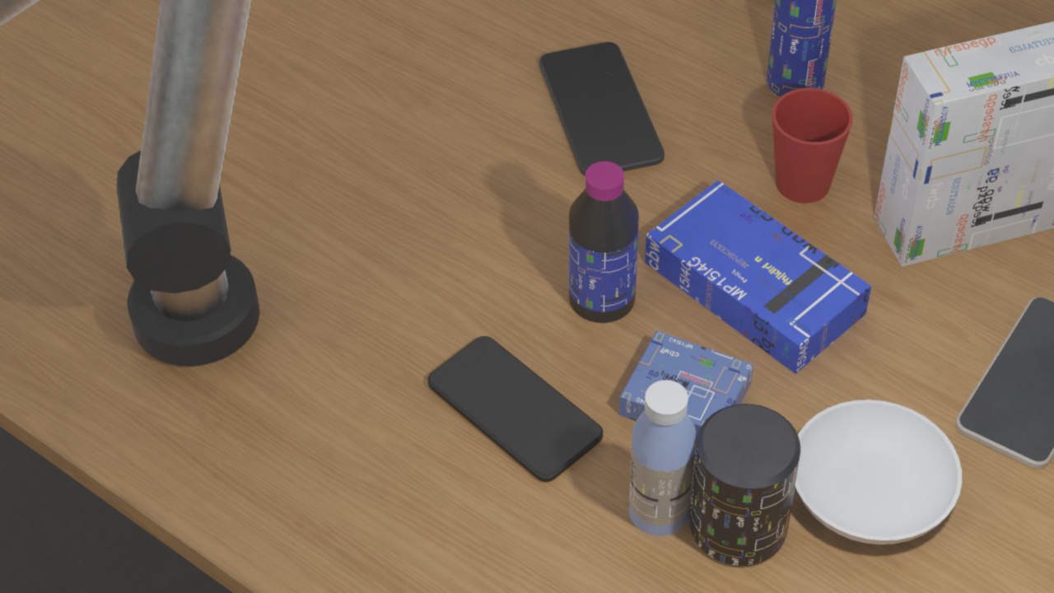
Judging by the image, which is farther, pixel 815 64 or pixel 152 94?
pixel 815 64

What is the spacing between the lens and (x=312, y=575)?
54.94 inches

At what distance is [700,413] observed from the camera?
4.769ft

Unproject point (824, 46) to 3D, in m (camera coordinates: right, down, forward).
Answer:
(0.264, -0.222, 1.662)

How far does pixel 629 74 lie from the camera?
1.724 metres

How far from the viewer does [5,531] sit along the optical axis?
2513 mm

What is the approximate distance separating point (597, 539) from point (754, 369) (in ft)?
0.679

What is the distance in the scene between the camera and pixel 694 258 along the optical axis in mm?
1540

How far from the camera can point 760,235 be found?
1555mm

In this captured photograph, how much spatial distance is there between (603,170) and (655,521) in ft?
0.901

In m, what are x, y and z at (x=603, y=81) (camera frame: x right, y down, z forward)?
(0.070, -0.198, 1.719)

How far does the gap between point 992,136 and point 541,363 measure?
0.402 metres

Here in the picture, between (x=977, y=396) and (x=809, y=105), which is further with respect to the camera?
(x=809, y=105)

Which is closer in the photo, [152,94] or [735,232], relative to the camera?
[152,94]

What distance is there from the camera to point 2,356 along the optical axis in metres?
1.534

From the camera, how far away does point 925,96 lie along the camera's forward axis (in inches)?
57.03

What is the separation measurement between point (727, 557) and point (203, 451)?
41.7 centimetres
